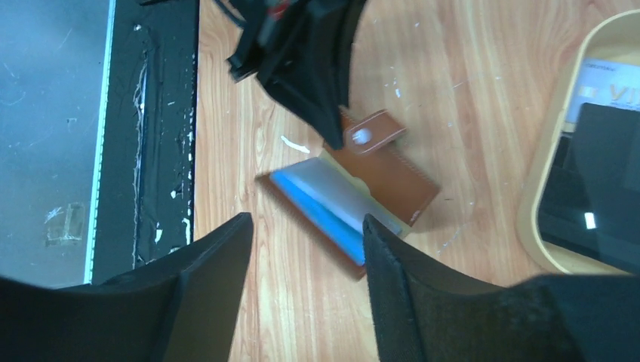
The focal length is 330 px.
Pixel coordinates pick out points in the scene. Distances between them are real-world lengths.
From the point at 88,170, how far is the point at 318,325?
312 millimetres

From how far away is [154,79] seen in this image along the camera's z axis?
0.374 m

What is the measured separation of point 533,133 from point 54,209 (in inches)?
19.57

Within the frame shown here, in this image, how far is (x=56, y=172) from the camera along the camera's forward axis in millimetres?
383

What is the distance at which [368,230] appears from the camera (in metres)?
0.127

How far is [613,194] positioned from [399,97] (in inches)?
6.73

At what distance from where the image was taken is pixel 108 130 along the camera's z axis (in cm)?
37.5

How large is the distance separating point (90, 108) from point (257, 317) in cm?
32.2

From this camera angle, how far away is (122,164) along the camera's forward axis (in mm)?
360

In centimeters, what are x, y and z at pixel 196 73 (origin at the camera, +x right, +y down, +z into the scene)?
(-13.6, -11.9, 36.4)

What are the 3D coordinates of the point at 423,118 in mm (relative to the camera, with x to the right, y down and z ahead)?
(93, -53, 285)

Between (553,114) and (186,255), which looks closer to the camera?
(186,255)

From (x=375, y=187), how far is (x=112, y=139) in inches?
12.13

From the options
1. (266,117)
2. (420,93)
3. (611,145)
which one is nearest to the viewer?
(611,145)

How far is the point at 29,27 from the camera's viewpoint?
17.85 inches

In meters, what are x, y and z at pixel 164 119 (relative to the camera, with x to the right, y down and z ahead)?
(-0.169, -0.066, 0.359)

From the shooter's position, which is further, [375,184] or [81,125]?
[81,125]

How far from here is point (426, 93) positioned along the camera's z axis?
289mm

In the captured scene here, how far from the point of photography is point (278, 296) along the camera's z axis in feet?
0.941

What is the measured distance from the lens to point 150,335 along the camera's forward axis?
0.062 m

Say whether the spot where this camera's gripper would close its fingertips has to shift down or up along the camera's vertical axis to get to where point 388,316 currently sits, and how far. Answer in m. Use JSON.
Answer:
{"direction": "down", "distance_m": 0.020}

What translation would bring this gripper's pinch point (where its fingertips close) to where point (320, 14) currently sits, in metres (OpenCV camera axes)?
(0.008, -0.108, 0.025)

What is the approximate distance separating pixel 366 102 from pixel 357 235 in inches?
5.59

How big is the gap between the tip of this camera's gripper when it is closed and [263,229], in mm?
163

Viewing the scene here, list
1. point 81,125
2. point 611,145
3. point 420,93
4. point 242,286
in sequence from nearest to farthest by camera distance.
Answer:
point 242,286 < point 611,145 < point 420,93 < point 81,125

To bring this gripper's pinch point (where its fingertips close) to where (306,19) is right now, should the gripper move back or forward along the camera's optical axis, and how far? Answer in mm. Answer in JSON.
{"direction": "forward", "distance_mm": 34}

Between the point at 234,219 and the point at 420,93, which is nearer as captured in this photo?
the point at 234,219
